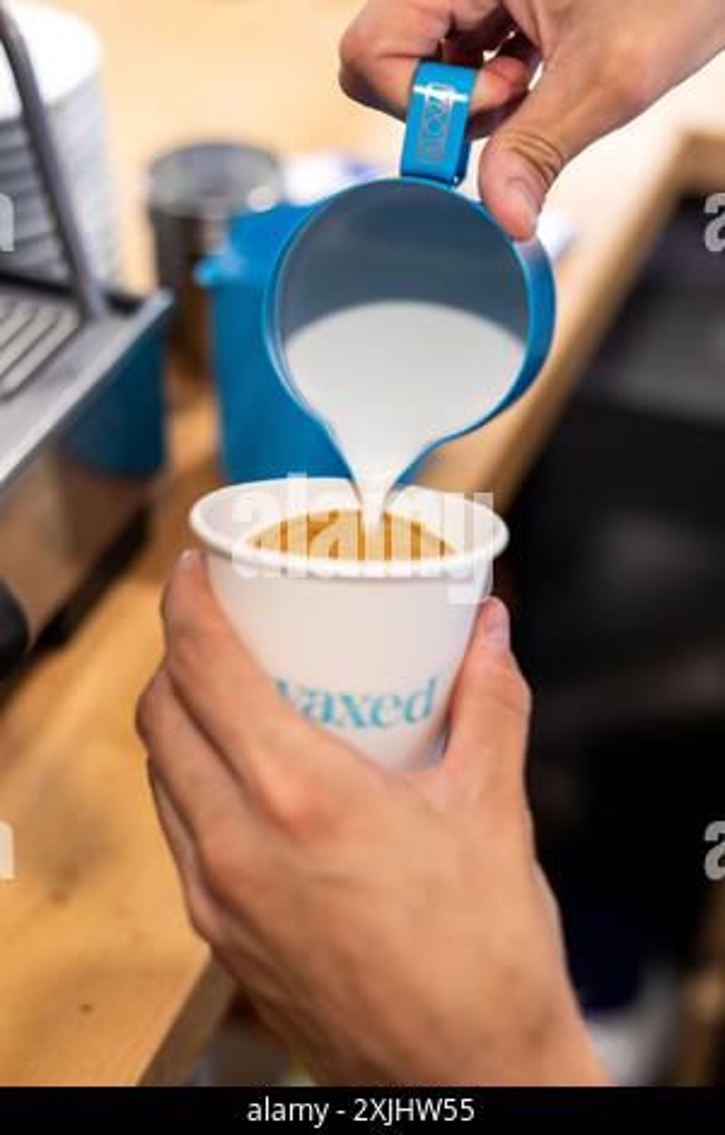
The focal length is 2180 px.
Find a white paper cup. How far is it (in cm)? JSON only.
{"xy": [354, 612], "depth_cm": 53.6}
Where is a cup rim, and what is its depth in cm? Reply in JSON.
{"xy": [344, 566], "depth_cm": 52.7}
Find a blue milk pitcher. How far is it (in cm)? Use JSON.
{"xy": [412, 281], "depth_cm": 66.2}
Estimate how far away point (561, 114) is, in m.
0.619
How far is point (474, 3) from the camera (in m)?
0.679
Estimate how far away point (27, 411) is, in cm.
71.4
